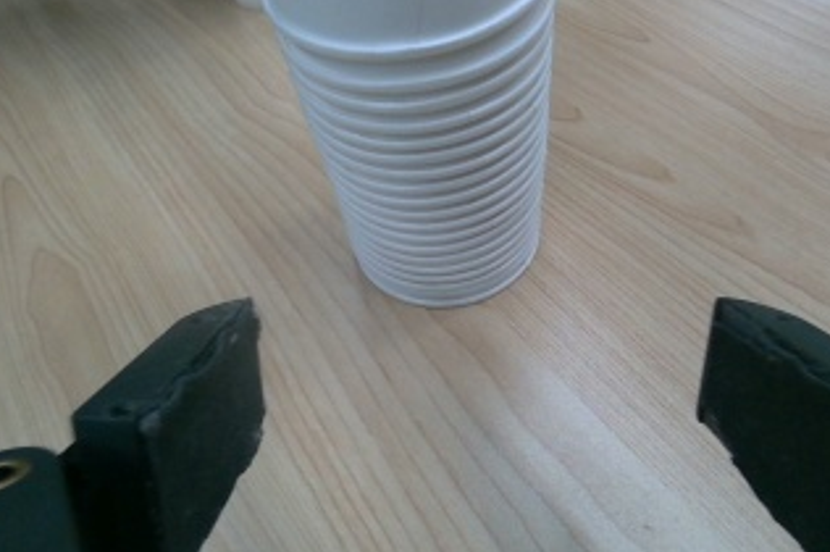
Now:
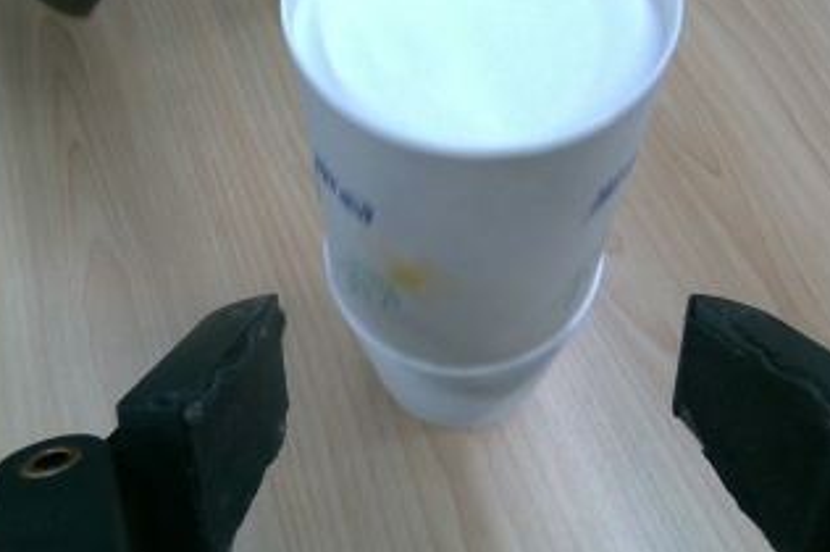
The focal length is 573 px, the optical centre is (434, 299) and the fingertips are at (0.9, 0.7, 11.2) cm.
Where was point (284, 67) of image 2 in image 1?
[212, 69]
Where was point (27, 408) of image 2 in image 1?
out of view
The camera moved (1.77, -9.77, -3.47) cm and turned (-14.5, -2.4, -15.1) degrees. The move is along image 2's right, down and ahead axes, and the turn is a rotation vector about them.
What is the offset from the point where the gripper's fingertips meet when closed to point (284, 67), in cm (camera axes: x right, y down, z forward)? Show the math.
Same point in image 1: (212, 69)
Lens distortion: small
Corrected for the turn = (212, 69) rotated by (14.5, 2.4, 15.1) degrees = (303, -175)
Disparity in y = -175 - 67 = -242 px
Pixels from centre = -175 - 299 = -474 px
Depth = (focal length × move down - pixels from centre × move ahead) / disparity = (573 × (-9.77) - (-474) × (-3.47)) / (-242) = (-5598.21 - 1644.78) / (-242) = -7242.99 / (-242) = 29.9 cm
Right of the camera = (x - centre x) × depth / focal length = (284 - 434) × 29.9 / 573 = -7.8 cm
Down from the camera = (y - centre y) × depth / focal length = (67 - 299) × 29.9 / 573 = -12.1 cm
From the fingertips = (right, down, depth) - fingertips = (-7.8, -12.1, 29.9) - (0.9, 0.7, 11.2) = (-8.7, -12.8, 18.7) cm
Between the fingers? no
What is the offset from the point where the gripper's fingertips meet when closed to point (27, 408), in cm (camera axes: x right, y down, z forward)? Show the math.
Same point in image 1: out of view, so can't triangulate
Estimated depth ≈ 24.3 cm
Right of the camera ≈ -17.5 cm
Down from the camera ≈ 4.7 cm
From the fingertips = (right, down, depth) - fingertips = (-17.5, 4.7, 24.3) - (0.9, 0.7, 11.2) = (-18.4, 4.0, 13.1) cm
Between the fingers? no
